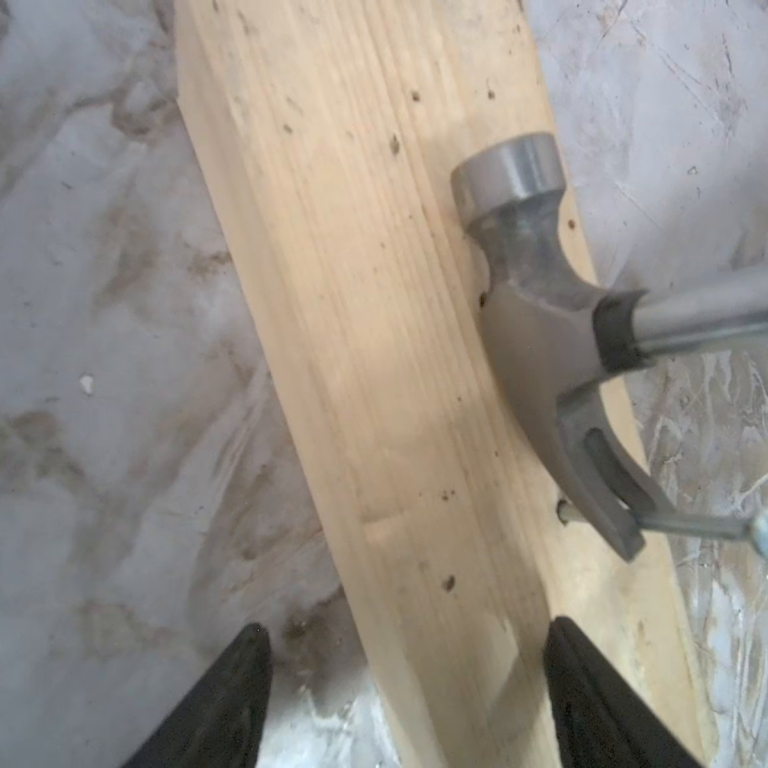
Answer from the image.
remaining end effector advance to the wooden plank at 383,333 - 2 centimeters
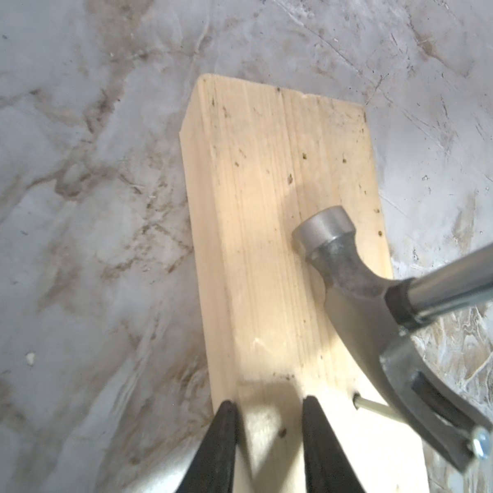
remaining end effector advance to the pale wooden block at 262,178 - 4 centimeters
